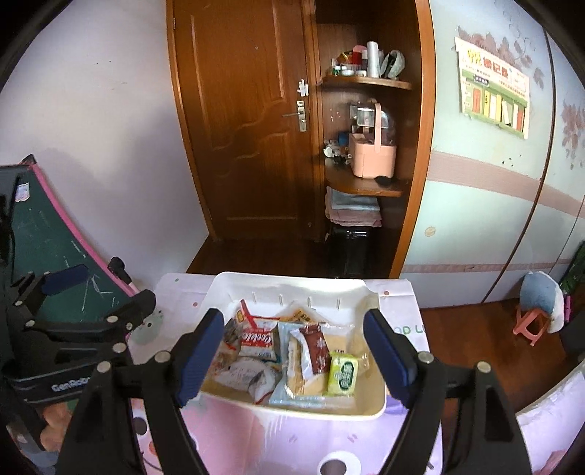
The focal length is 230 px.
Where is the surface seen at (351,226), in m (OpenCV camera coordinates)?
(0.297, -0.130, 1.115)

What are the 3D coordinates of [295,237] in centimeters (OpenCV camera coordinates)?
(1.6, -10.7, 170.5)

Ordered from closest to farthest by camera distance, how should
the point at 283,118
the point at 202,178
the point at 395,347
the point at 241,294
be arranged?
the point at 395,347
the point at 241,294
the point at 283,118
the point at 202,178

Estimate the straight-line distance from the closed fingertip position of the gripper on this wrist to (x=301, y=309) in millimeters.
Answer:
295

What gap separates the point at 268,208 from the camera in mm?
1570

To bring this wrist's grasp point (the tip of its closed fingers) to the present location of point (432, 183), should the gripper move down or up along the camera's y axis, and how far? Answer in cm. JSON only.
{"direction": "up", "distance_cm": 28.6}

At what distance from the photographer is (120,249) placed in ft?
2.75

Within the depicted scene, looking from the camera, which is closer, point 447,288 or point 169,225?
point 447,288

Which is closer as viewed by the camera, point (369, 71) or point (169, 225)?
point (369, 71)

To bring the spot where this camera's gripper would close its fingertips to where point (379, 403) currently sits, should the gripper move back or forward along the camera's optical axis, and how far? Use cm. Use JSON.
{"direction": "forward", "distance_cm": 10.8}

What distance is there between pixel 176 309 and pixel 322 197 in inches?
47.46

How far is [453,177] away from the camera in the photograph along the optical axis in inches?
25.25

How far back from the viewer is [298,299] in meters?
0.45

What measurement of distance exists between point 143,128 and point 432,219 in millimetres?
1479

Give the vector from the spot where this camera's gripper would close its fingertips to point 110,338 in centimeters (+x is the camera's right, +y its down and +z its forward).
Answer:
(-9.8, 1.0, -4.7)

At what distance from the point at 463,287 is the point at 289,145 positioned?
4.412 feet

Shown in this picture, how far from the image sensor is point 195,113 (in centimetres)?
114.7

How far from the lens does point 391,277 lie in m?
0.99

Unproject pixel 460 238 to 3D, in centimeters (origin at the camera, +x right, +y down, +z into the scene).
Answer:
(75.8, -5.9, 80.7)

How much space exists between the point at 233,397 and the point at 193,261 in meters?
1.37

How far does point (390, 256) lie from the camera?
950mm

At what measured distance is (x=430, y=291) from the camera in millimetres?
1046

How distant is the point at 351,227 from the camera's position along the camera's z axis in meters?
1.12

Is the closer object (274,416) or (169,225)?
(274,416)

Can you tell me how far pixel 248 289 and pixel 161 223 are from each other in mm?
1006

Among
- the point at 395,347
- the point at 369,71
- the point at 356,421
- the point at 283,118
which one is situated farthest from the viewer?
the point at 283,118

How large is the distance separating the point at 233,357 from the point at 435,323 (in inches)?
47.97
